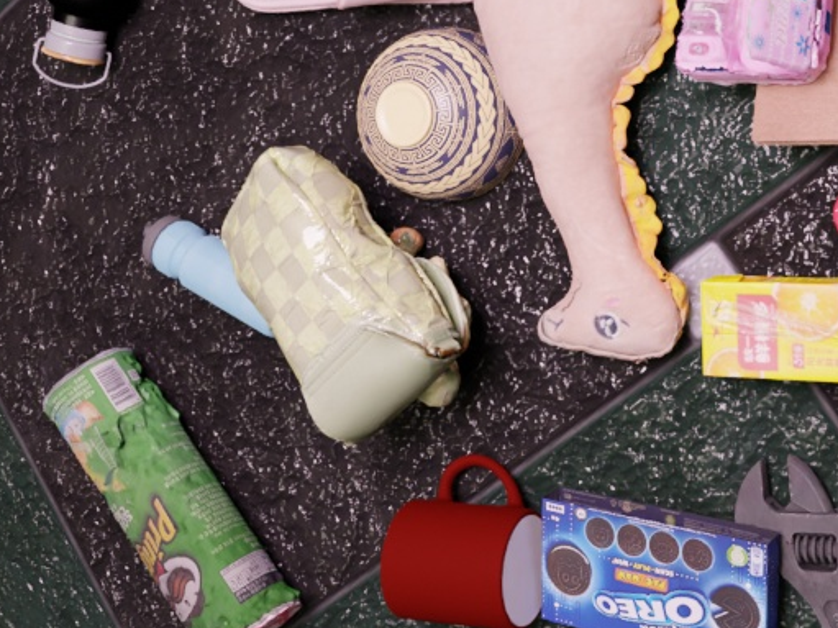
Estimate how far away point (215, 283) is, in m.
1.01
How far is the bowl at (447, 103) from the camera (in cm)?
95.0
